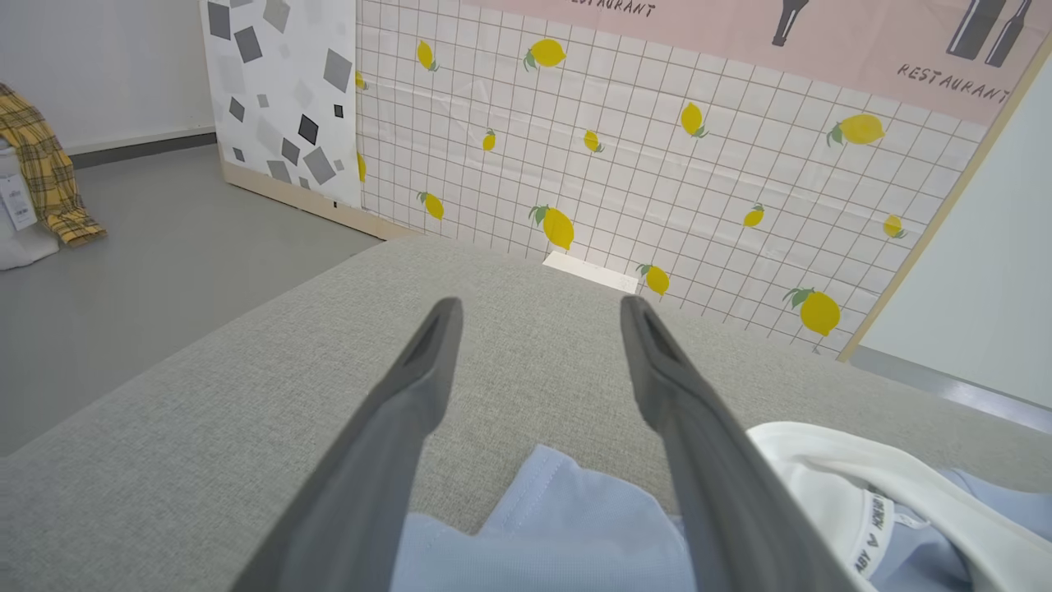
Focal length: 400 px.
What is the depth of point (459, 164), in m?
0.98
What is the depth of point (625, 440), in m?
0.25
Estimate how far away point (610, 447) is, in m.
0.24
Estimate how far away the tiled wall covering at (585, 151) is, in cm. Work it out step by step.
True span ≈ 123.8 cm
Edge pixels: (359, 88), (915, 243)
Apparent span = sqrt((915 - 359)^2 + (243 - 88)^2) = 577 px
Depth = focal length * true span / apparent span = 400 * 123.8 / 577 = 85.8 cm
